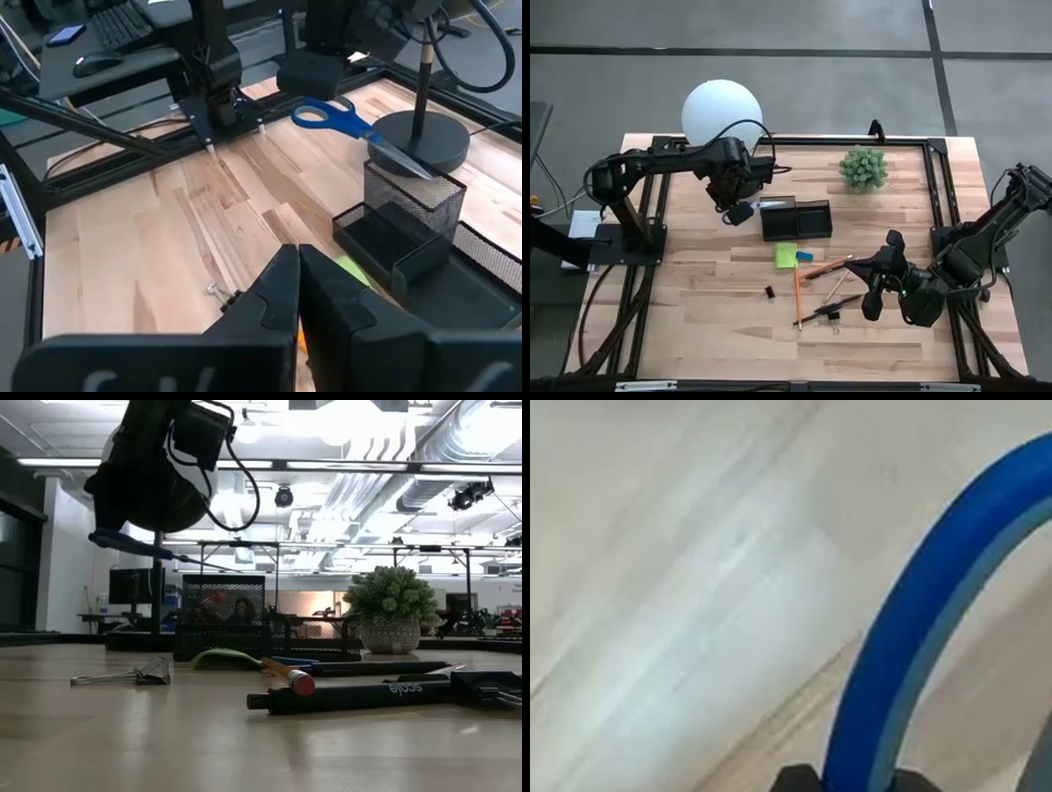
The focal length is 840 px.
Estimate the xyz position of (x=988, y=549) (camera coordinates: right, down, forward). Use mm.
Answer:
(23, -5, 99)

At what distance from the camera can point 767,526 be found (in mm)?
244

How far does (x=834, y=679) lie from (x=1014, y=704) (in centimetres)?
5.6

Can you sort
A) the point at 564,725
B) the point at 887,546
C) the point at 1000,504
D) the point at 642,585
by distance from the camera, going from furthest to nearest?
the point at 564,725, the point at 642,585, the point at 887,546, the point at 1000,504

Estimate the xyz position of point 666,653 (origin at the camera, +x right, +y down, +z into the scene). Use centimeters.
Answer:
(-4.0, 1.9, 27.0)

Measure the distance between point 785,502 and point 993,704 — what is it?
0.09 meters

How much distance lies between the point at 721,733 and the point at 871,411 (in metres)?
0.12

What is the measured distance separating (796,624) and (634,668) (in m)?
0.06

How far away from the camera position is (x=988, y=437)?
0.728 feet

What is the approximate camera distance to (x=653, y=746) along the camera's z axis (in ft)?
0.95

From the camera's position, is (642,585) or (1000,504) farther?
(642,585)

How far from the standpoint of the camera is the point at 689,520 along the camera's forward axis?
9.76 inches

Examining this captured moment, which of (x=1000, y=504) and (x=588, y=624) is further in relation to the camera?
(x=588, y=624)

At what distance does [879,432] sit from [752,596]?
0.06m

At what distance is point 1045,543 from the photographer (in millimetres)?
231

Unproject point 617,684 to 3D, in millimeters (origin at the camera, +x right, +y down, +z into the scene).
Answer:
(-58, 30, 279)

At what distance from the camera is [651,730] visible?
28.6cm

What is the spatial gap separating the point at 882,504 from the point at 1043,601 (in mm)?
54

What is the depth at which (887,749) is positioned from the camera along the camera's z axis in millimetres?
99

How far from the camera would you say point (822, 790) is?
9.4 cm

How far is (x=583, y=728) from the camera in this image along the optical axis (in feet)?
0.95

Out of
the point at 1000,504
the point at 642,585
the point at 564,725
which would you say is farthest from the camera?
the point at 564,725
